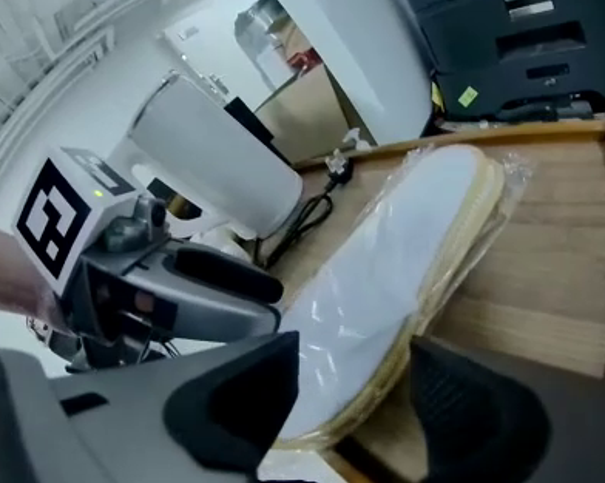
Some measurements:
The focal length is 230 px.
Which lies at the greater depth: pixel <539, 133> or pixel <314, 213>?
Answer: pixel <314, 213>
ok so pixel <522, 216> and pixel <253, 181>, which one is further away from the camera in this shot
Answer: That's pixel <253, 181>.
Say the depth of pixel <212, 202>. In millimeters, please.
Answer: Pixel <212, 202> sits about 345 millimeters away.
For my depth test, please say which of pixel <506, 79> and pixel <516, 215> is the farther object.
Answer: Pixel <506, 79> is further.
